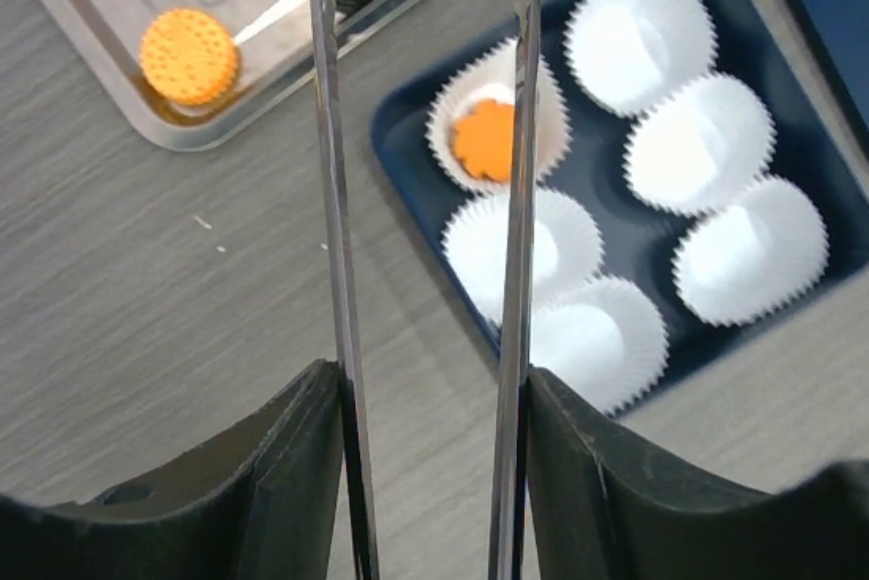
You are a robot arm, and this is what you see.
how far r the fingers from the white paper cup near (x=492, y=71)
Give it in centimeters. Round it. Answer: approx 21 cm
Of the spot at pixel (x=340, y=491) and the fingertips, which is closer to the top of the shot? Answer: the fingertips
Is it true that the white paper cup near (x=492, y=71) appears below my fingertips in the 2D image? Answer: no
